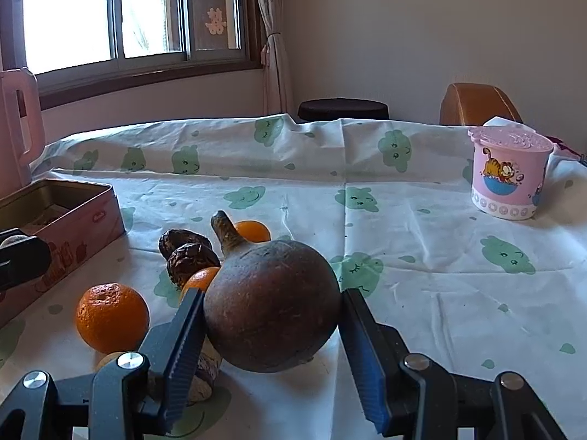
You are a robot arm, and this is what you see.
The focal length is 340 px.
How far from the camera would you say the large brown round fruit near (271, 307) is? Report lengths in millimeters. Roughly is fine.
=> 94 millimeters
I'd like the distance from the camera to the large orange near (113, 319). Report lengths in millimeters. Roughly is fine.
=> 166 millimeters
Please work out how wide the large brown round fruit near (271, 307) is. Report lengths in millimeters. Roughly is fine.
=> 43 millimeters
